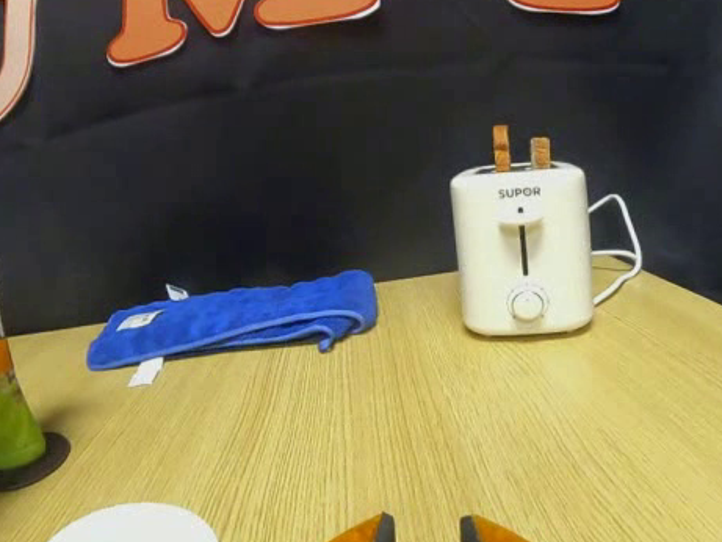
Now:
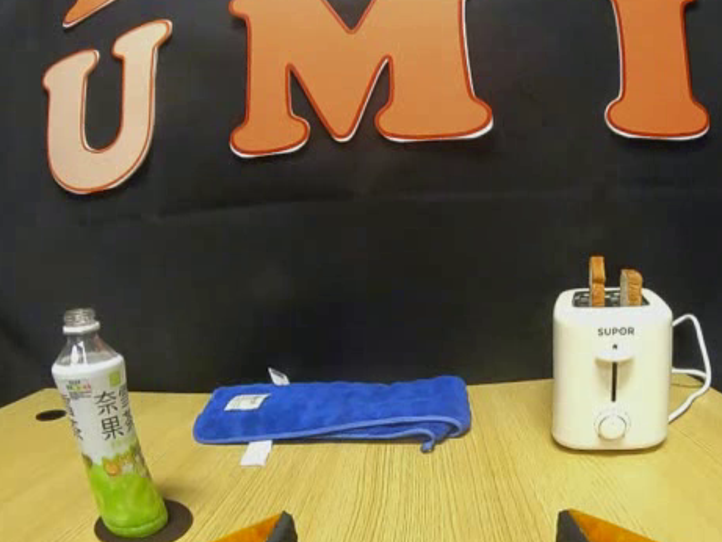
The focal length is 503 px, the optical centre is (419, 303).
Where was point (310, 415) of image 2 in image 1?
[201, 324]
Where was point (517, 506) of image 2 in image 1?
[421, 404]
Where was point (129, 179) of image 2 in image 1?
[11, 110]
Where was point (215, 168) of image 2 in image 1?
[94, 83]
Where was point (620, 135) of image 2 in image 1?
[522, 9]
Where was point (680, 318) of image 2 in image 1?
[603, 196]
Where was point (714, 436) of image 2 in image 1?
[651, 318]
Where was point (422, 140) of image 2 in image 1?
[304, 25]
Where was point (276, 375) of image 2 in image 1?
[174, 291]
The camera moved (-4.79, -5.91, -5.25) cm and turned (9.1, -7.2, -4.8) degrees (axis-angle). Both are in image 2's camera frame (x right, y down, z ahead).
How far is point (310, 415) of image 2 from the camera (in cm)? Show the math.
Same point in image 1: (201, 324)
Lens distortion: too large to triangulate
Depth ≈ 60.1 cm
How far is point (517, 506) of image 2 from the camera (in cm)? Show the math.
Same point in image 1: (421, 404)
Lens distortion: too large to triangulate
Depth ≈ 40.1 cm
